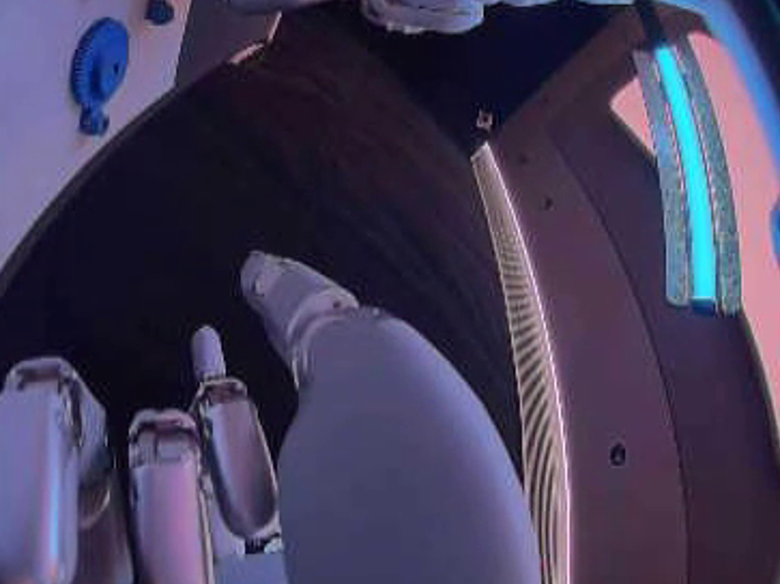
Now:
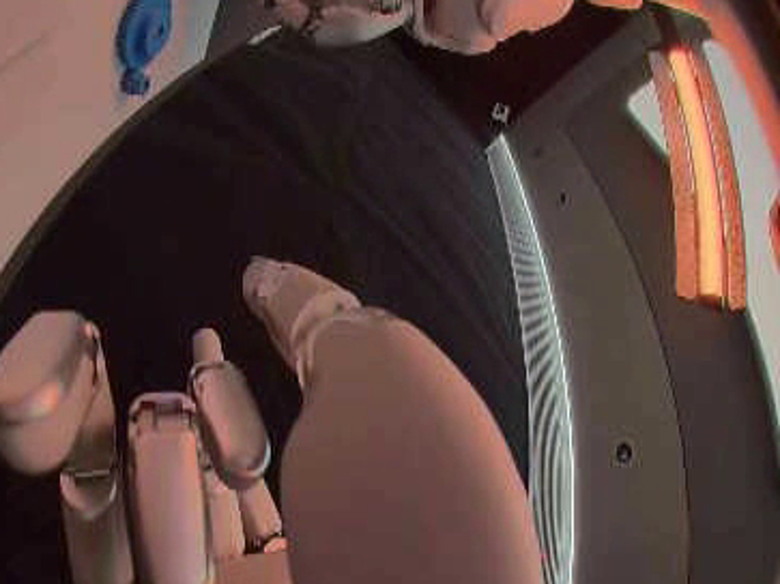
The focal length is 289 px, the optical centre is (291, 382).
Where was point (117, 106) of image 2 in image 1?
[78, 147]
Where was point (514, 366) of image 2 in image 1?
[504, 374]
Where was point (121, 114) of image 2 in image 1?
[84, 154]
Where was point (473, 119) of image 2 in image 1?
[456, 126]
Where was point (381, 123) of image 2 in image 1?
[364, 137]
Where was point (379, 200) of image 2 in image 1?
[363, 216]
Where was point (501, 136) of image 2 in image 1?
[485, 144]
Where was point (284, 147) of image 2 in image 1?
[266, 166]
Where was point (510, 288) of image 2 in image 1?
[497, 295]
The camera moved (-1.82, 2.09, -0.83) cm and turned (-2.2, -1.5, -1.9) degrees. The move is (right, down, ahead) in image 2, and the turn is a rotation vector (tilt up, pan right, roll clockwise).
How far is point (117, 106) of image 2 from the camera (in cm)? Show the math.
Same point in image 1: (78, 147)
Lens distortion: too large to triangulate
Depth ≈ 18.6 cm
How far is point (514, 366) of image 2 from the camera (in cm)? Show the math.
Same point in image 1: (504, 374)
Lens distortion: too large to triangulate
Depth ≈ 124.1 cm
